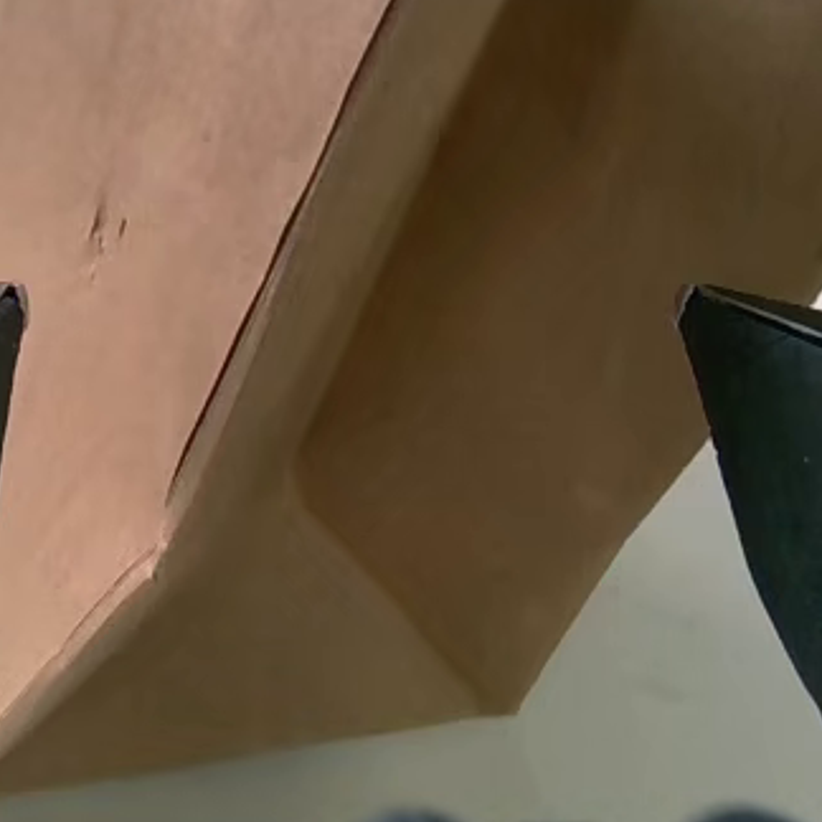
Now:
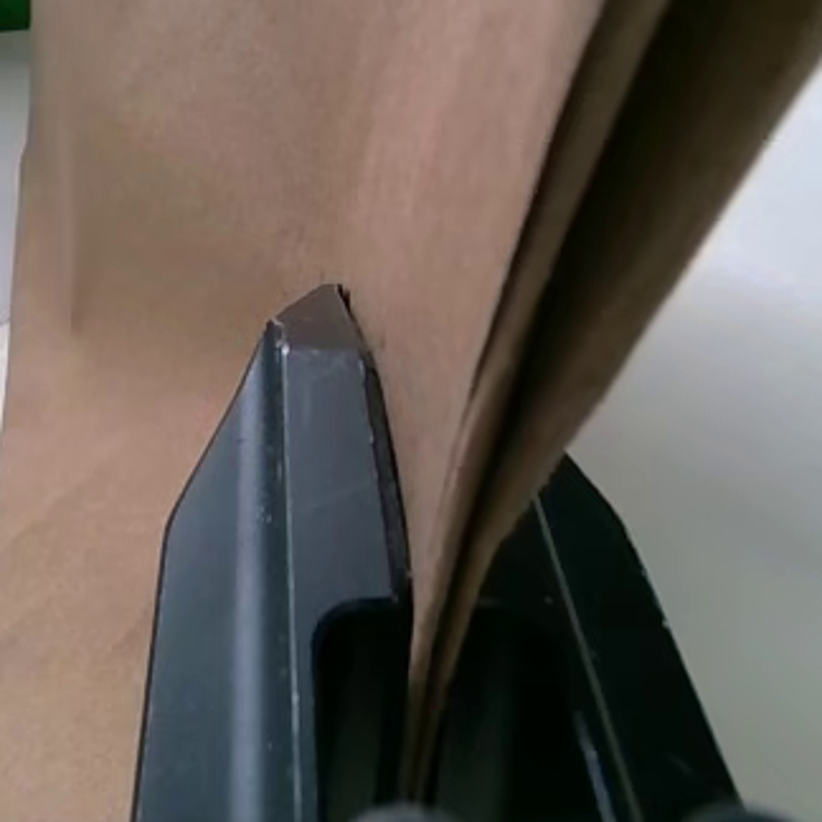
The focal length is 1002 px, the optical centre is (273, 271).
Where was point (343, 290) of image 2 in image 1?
moved
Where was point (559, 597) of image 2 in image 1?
on the gripper
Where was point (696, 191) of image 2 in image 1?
on the gripper
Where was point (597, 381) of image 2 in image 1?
on the gripper
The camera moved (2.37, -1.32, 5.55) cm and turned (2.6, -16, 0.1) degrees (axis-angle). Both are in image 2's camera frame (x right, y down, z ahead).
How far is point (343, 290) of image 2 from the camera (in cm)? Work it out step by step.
Match in image 1: it moved, so can't triangulate
Depth: about 9.8 cm
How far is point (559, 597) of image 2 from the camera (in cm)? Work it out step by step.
Match in image 1: it moves with the camera, so can't triangulate
Depth: about 6.3 cm
